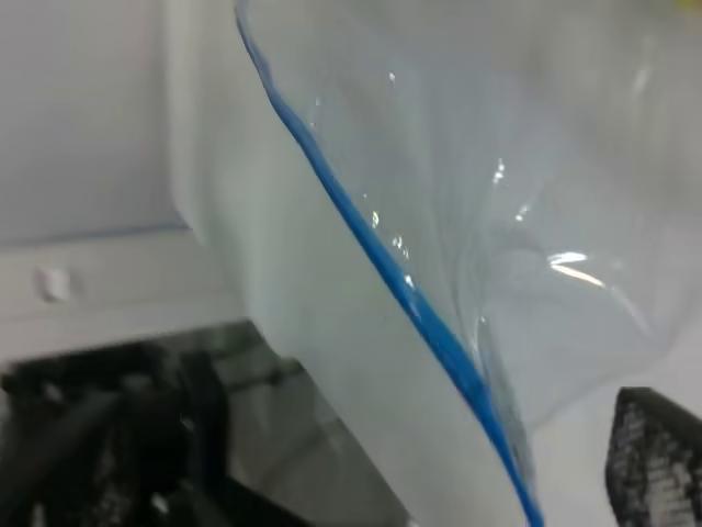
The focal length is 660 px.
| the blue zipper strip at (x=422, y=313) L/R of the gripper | right |
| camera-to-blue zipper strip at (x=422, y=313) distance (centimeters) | 33.5 |
